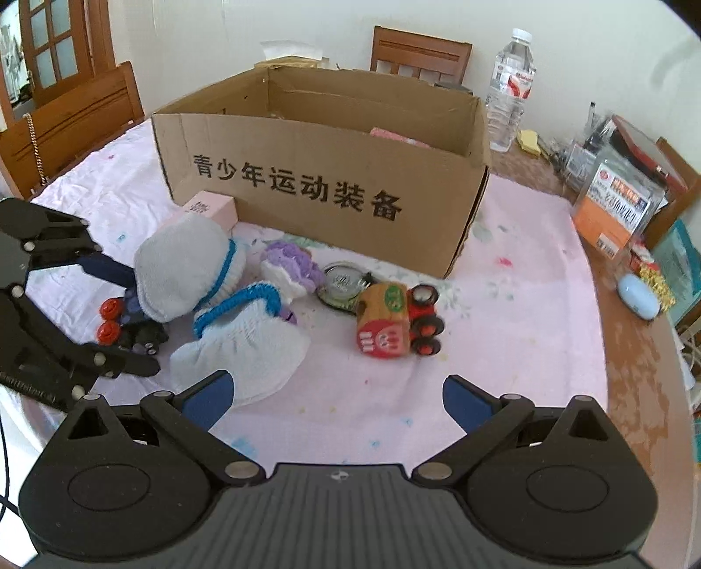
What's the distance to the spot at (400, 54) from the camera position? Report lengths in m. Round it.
0.99
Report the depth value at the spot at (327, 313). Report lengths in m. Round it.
0.23
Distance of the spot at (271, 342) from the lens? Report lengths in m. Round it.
0.17
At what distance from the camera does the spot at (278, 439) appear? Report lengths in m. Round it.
0.17
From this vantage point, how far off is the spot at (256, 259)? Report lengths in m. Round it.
0.26
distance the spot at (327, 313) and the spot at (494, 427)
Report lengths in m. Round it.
0.17
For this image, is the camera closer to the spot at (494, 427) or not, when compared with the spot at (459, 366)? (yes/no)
Yes
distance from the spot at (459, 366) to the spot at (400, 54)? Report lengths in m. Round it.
1.28
